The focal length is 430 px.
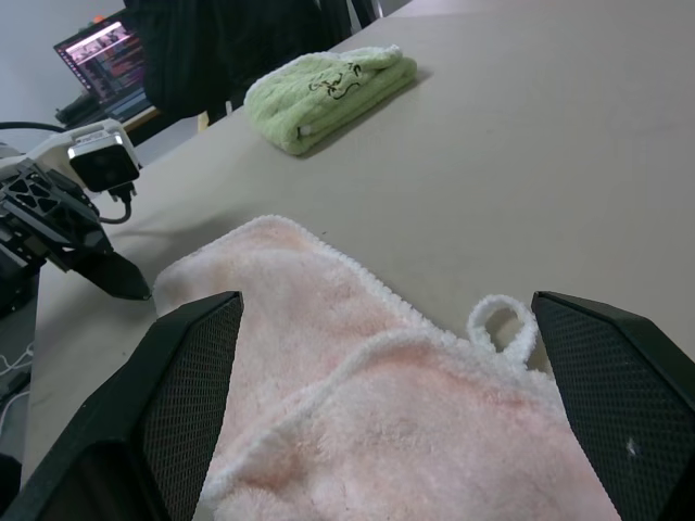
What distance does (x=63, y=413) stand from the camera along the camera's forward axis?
0.270 meters

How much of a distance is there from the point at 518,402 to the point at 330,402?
0.251 feet

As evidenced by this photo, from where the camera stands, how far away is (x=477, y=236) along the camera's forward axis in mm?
240

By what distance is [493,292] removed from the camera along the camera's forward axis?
20.5 centimetres

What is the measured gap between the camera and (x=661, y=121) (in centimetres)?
25.1

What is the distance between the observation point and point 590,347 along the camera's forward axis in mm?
80

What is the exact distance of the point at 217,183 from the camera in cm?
44.7

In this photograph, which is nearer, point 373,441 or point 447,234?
point 373,441

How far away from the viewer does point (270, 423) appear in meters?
0.188

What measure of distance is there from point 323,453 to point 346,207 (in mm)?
184

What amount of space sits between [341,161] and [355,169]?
0.028 m

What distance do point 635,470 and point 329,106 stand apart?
15.37 inches

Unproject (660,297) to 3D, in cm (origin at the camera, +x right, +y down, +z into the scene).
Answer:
(12.9, 1.5, 17.2)

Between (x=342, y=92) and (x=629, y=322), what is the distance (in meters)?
0.383

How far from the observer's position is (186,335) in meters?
0.073

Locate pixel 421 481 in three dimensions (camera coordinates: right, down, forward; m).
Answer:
(0.028, 0.078, 0.150)

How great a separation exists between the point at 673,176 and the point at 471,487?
18.9 cm

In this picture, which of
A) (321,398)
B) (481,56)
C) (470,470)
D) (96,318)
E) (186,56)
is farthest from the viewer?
(186,56)

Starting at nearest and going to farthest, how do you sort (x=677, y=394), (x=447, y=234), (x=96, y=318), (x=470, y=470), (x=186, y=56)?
(x=677, y=394)
(x=470, y=470)
(x=447, y=234)
(x=96, y=318)
(x=186, y=56)

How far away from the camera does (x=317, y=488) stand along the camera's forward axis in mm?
160

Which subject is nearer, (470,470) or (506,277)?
(470,470)

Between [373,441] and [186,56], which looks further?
[186,56]

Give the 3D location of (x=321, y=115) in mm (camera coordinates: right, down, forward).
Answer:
(-19, -138, 407)
